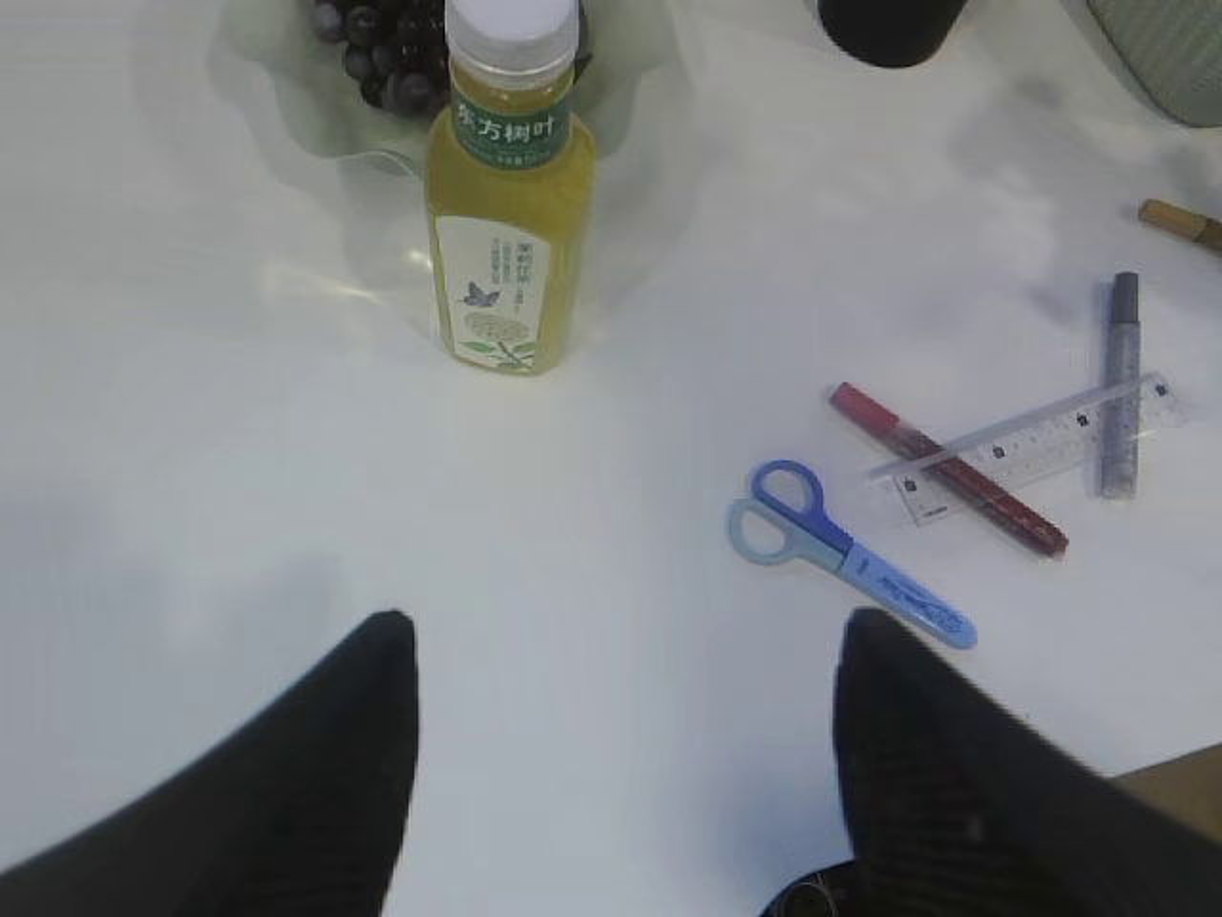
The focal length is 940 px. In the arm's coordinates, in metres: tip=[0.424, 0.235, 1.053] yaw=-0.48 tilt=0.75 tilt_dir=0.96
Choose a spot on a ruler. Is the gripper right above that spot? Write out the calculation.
Ruler: at (1051, 440)
Where the gripper would land: (531, 760)
Error right in the picture ≈ 0.249 m
Error up in the picture ≈ 0.153 m
Picture right, in the arm's axes = (cos(yaw), sin(yaw)) = (cos(-0.48), sin(-0.48)) = (0.887, -0.462)
Picture up, in the arm's axes = (-sin(yaw), cos(yaw)) = (0.462, 0.887)
Move = error right × picture right + error up × picture up = 0.249 × (0.887, -0.462) + 0.153 × (0.462, 0.887) = (0.292, 0.021) m
Target = tip + move = (0.424, 0.235) + (0.292, 0.021) = (0.716, 0.256) m
Length of the move = √(0.292² + 0.021²) = 0.293 m
Lined up (within 0.02 m)? 0.293 ≥ 0.02, so no
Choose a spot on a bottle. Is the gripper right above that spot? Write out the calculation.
Bottle: at (510, 151)
Where the gripper would land: (531, 760)
Error right in the picture ≈ -0.021 m
Error up in the picture ≈ 0.186 m
Picture right, in the arm's axes = (cos(yaw), sin(yaw)) = (cos(-0.48), sin(-0.48)) = (0.887, -0.462)
Picture up, in the arm's axes = (-sin(yaw), cos(yaw)) = (0.462, 0.887)
Move = error right × picture right + error up × picture up = -0.021 × (0.887, -0.462) + 0.186 × (0.462, 0.887) = (0.067, 0.175) m
Target = tip + move = (0.424, 0.235) + (0.067, 0.175) = (0.491, 0.410) m
Length of the move = √(0.067² + 0.175²) = 0.187 m
Lined up (within 0.02 m)? 0.187 ≥ 0.02, so no
